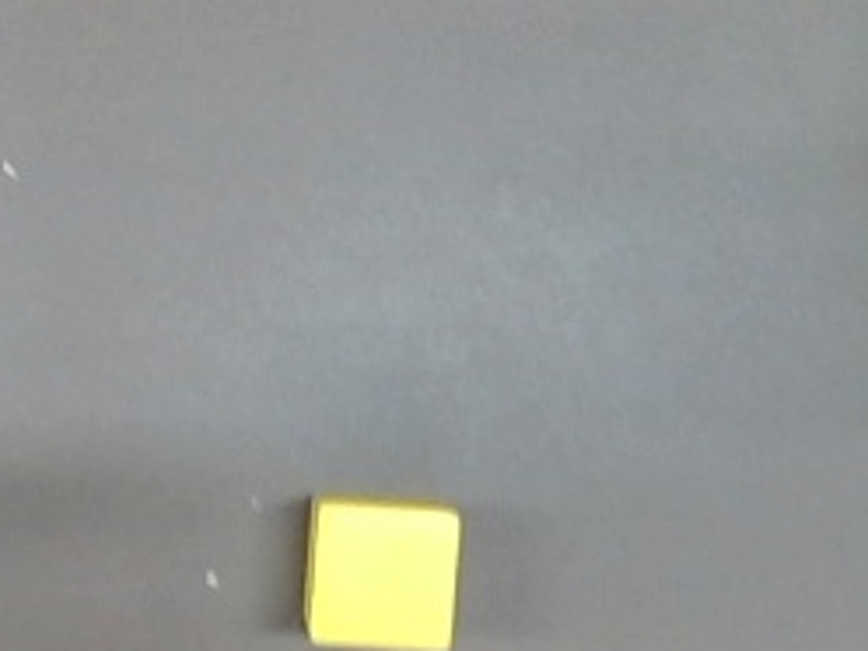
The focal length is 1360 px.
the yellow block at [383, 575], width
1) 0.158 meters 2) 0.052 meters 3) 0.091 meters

2

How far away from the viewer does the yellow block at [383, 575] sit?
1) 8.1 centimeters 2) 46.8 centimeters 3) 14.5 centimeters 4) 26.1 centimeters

2

